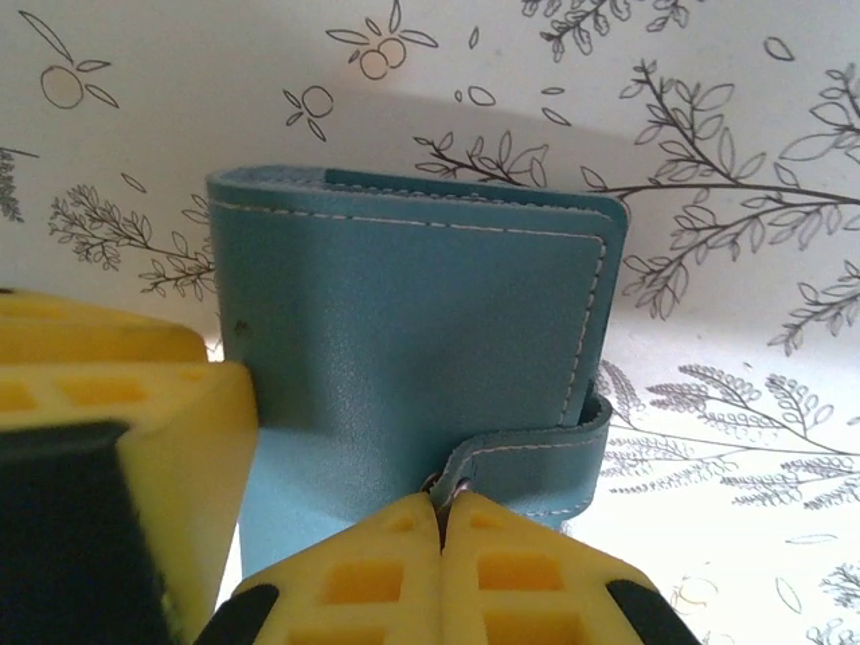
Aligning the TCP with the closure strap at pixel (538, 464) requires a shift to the right.
